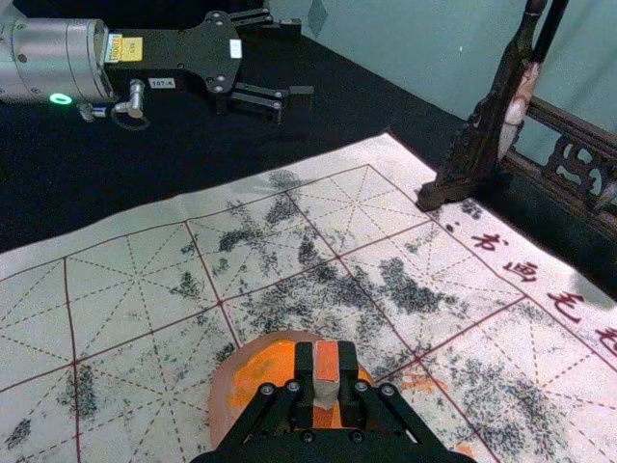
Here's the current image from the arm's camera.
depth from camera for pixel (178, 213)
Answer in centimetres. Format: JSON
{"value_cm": 34.6}
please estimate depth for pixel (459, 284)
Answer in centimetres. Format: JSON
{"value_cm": 28.3}
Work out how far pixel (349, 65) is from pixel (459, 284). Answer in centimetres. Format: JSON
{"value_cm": 44.8}
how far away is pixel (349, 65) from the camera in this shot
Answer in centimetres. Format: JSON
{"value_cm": 60.7}
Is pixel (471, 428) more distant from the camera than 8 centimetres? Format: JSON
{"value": true}
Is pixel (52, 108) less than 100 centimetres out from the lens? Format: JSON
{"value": true}
